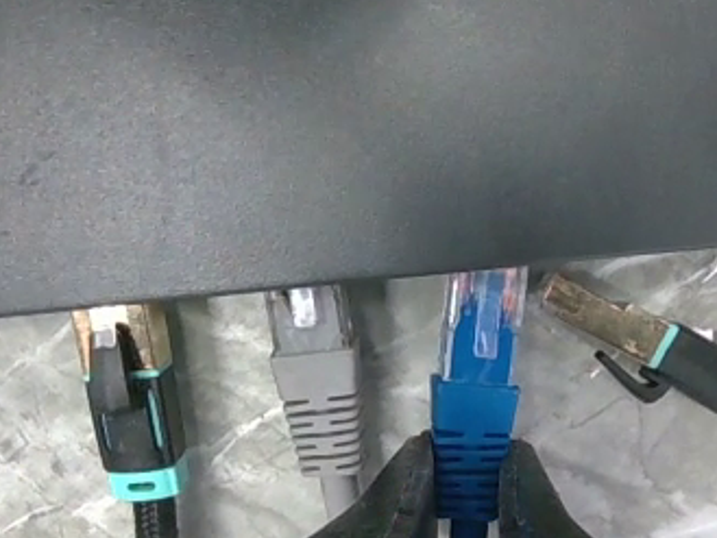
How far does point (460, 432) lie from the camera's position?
13.4 centimetres

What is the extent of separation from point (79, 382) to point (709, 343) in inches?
4.23

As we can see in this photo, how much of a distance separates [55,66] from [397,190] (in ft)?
0.15

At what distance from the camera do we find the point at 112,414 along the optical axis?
0.14m

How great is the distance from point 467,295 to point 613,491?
5.2cm

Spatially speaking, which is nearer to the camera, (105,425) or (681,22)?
(681,22)

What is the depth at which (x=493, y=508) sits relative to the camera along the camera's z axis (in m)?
0.13

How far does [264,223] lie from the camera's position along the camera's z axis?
0.405ft

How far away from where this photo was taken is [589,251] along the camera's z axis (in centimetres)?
12.0

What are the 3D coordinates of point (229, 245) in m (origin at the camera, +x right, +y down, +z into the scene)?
(-0.017, -0.003, 0.124)

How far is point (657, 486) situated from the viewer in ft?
0.49

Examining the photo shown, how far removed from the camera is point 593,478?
152 mm

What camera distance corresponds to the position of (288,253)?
0.407 feet

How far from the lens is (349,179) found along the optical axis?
12.1 cm

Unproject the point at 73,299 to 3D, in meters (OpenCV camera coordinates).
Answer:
(-0.039, 0.005, 0.128)

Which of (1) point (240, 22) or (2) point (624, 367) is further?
(2) point (624, 367)

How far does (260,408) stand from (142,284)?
38 millimetres

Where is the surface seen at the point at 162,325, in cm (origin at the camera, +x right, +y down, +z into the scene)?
(-3.1, 1.0, 14.5)

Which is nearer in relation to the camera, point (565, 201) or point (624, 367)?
point (565, 201)

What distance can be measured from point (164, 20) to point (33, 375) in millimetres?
70
